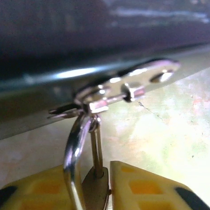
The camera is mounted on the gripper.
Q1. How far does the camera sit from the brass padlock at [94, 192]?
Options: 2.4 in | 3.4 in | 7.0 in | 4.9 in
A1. 3.4 in

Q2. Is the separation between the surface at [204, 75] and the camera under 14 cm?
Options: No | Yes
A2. No

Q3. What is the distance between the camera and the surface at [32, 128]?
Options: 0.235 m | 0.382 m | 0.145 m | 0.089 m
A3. 0.089 m

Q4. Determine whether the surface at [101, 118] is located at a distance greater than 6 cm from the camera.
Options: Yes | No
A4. Yes

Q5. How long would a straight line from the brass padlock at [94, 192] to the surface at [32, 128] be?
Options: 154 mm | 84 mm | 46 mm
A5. 46 mm

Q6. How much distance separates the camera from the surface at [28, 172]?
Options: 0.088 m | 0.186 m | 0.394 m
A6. 0.088 m

